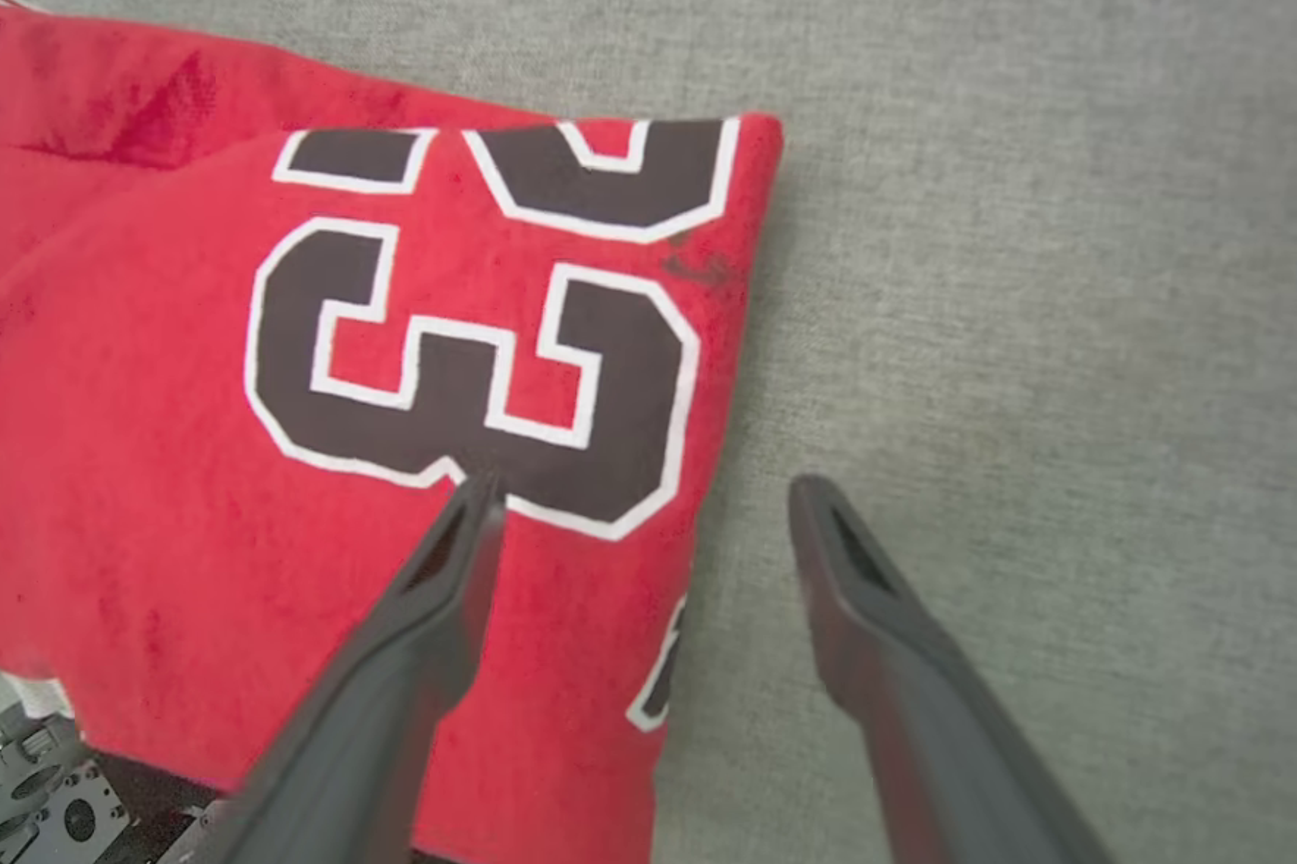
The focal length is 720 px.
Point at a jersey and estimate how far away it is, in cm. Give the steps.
Position in the image: (65, 374)
Endpoints: (178, 773), (306, 59)
Size in the image = sqrt((306 - 178)^2 + (773 - 59)^2) = 725 px
Physical size ≈ 16.0 cm
Depth = focal length * physical size / size in the image = 720 * 16.0 / 725 = 15.9 cm
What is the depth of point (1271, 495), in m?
0.123
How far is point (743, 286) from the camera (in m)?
0.123
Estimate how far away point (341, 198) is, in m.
0.128
